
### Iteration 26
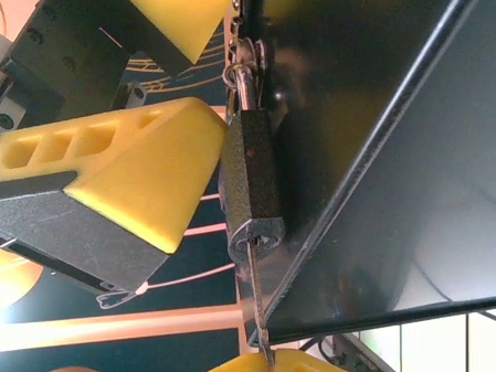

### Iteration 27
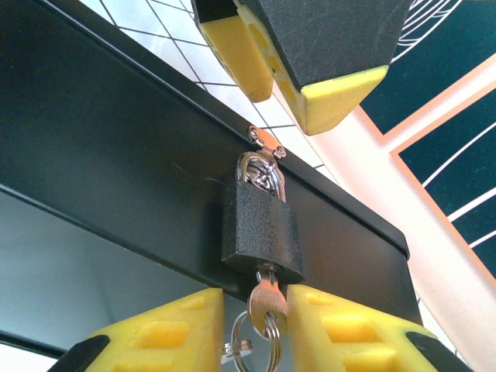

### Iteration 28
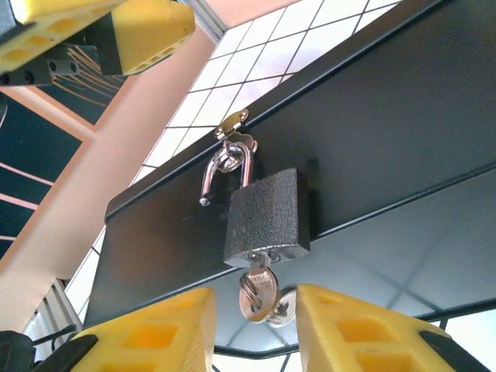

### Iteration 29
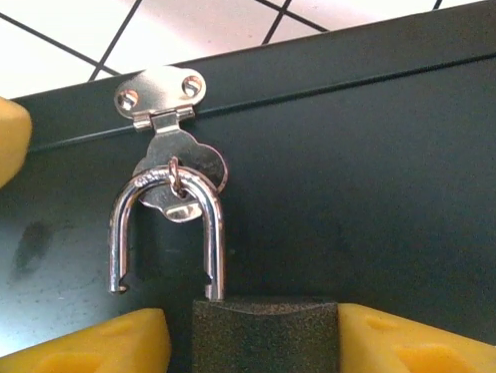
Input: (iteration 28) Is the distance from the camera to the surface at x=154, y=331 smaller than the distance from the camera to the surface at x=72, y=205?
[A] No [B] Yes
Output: [B] Yes
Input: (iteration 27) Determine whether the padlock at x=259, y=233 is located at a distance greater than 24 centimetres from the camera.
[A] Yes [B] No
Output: [B] No
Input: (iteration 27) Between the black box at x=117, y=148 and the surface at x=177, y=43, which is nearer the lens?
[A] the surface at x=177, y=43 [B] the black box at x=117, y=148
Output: [B] the black box at x=117, y=148
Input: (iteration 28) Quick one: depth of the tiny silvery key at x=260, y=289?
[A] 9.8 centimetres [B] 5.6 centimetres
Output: [A] 9.8 centimetres
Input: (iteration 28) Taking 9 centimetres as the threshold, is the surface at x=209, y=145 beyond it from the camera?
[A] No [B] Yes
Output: [B] Yes
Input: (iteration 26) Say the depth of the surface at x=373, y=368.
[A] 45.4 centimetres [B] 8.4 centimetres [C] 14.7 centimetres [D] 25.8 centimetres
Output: [A] 45.4 centimetres
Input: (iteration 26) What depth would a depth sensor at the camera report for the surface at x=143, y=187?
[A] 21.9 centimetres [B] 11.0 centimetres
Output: [B] 11.0 centimetres
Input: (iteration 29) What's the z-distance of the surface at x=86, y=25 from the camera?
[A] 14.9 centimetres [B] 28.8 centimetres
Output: [B] 28.8 centimetres
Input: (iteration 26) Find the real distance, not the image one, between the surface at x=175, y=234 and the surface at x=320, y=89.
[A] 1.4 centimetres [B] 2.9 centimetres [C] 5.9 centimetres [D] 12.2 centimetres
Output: [C] 5.9 centimetres
